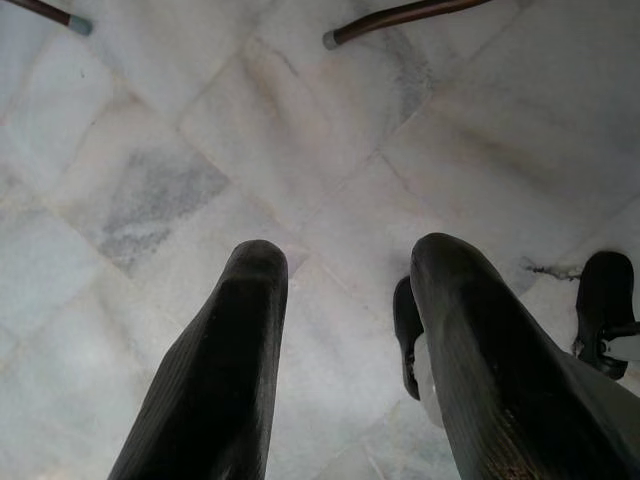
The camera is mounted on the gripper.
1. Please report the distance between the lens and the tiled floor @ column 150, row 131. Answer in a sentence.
Seen from the camera, the tiled floor @ column 150, row 131 lies at a depth of 68.4 centimeters.
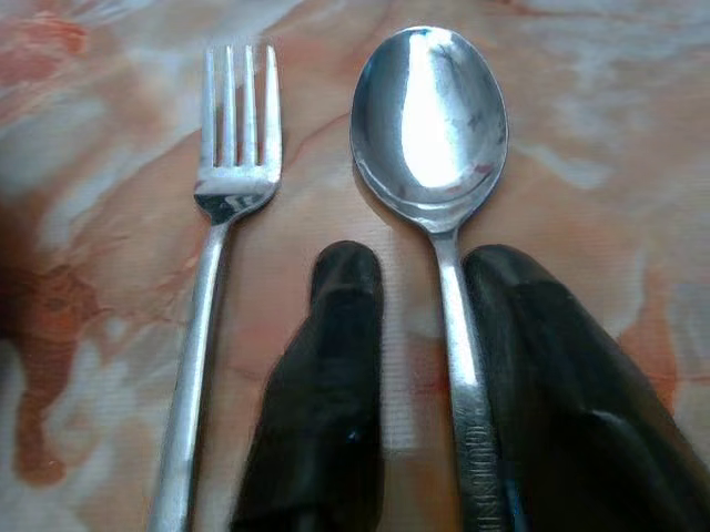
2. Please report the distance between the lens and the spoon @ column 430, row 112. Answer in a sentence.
Seen from the camera, the spoon @ column 430, row 112 lies at a depth of 12.3 centimeters.
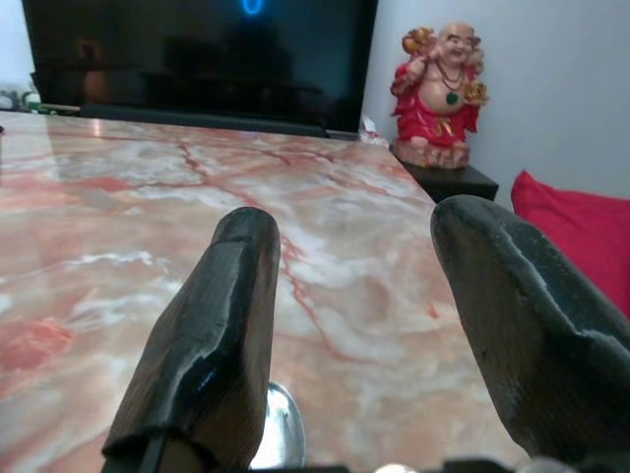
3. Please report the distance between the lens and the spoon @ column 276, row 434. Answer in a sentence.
Seen from the camera, the spoon @ column 276, row 434 lies at a depth of 17.3 centimeters.
